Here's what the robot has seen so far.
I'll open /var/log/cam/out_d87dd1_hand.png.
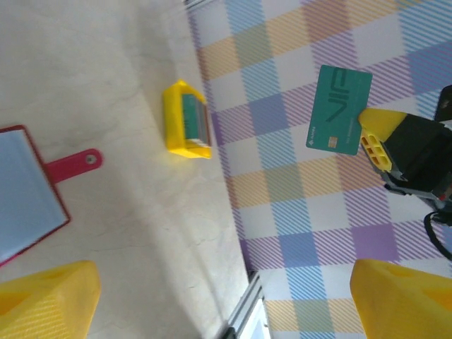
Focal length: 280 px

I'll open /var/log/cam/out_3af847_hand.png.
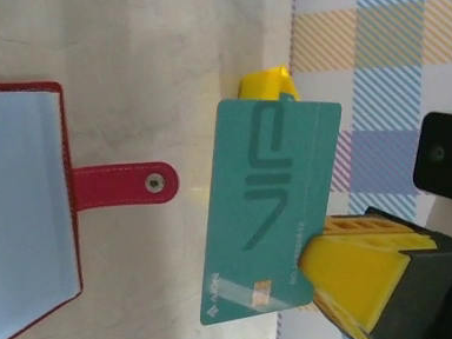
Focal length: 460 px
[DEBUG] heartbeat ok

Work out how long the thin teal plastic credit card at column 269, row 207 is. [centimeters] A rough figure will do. 9 centimetres
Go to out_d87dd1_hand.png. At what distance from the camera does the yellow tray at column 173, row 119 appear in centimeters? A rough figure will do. 46 centimetres
